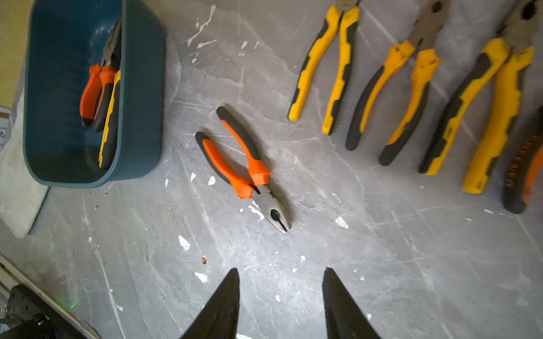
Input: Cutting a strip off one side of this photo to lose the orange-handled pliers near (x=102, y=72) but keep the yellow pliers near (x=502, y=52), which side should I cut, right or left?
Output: left
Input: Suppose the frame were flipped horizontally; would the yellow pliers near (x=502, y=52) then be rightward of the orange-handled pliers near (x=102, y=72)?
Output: no
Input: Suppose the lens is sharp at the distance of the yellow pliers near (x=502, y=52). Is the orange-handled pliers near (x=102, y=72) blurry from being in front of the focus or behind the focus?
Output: behind the focus
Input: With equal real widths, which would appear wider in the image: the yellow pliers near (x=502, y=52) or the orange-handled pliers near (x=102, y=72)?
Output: the yellow pliers
